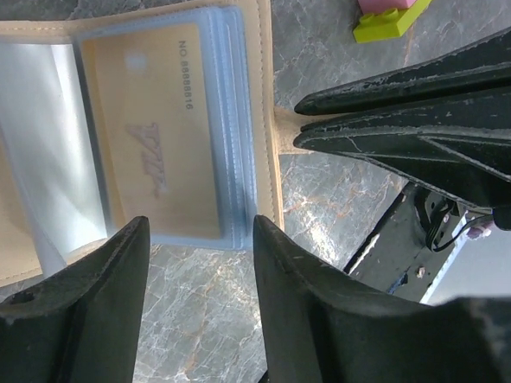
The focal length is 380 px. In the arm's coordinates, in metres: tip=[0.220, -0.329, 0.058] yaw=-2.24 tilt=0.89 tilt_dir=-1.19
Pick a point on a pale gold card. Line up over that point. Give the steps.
Pale gold card: at (143, 69)
Spot straight below the gripper: (200, 223)
Offset right in the picture: about -0.019 m
Offset up in the picture: about 0.059 m
Picture right, in the arm's axes = (cos(yaw), sin(yaw)) = (cos(-2.24), sin(-2.24)) = (-0.620, -0.784)
Picture up, in the arm's axes = (-sin(yaw), cos(yaw)) = (0.784, -0.620)
Move = offset right * picture right + offset up * picture up = -0.019 * (-0.620, -0.784) + 0.059 * (0.784, -0.620) = (0.058, -0.022) m
New position = tip + move = (0.220, -0.329) + (0.058, -0.022) = (0.278, -0.351) m
Distance to move = sqrt(0.058^2 + (-0.022)^2) = 0.062 m
Lined up before the move (within 0.02 m)? 0.062 >= 0.02, so no
